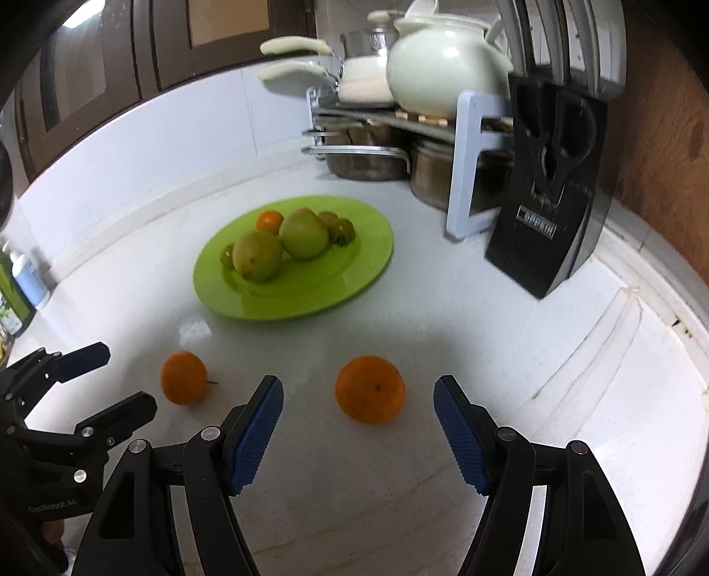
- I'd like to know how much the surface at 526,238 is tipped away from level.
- ~83°
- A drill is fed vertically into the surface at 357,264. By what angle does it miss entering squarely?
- ~19°
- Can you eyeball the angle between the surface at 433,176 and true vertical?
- ~5°
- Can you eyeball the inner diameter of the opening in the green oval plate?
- ~0.199 m
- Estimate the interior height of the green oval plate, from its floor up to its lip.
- ~0.015 m
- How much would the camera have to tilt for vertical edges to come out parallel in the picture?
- ~43°
